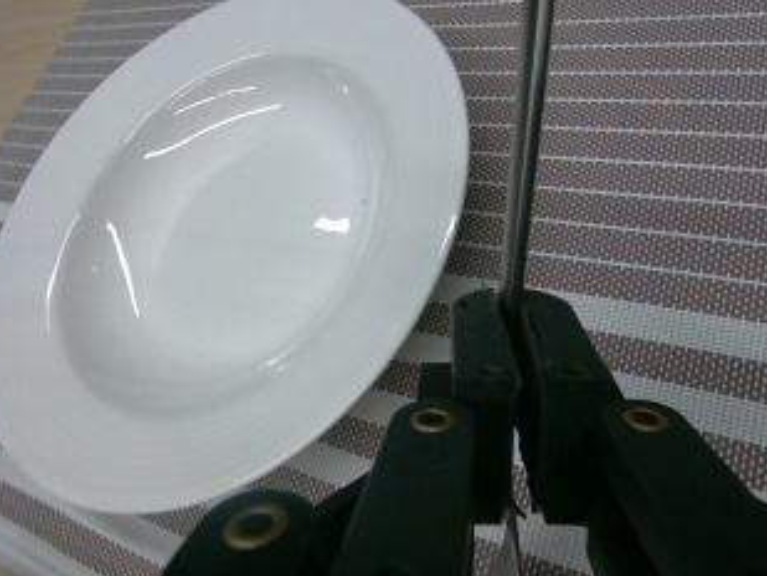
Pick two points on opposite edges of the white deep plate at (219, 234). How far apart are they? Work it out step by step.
Real span ~ 20.2 cm
Opposite edges: (12, 458), (435, 35)
Apparent span = sqrt((435 - 12)**2 + (458 - 35)**2) = 598 px
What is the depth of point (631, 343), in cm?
16.2
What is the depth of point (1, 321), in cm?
20.9
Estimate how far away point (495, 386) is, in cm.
7.7
